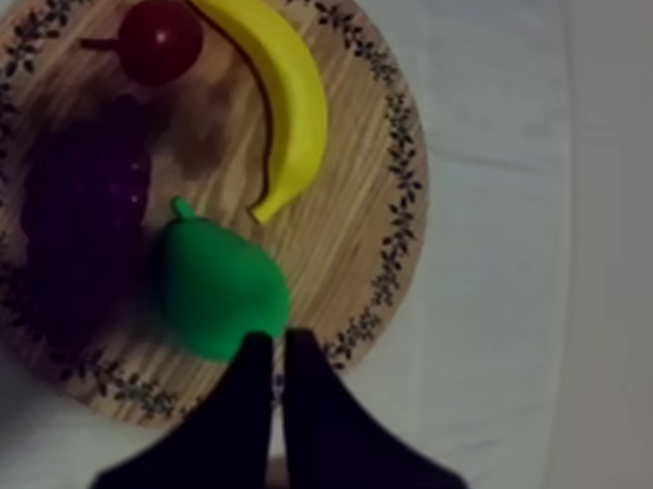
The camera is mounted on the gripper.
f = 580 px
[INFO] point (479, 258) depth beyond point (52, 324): 18.4 centimetres
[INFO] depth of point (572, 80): 51.4 centimetres
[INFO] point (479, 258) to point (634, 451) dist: 24.9 centimetres
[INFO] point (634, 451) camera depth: 45.9 centimetres
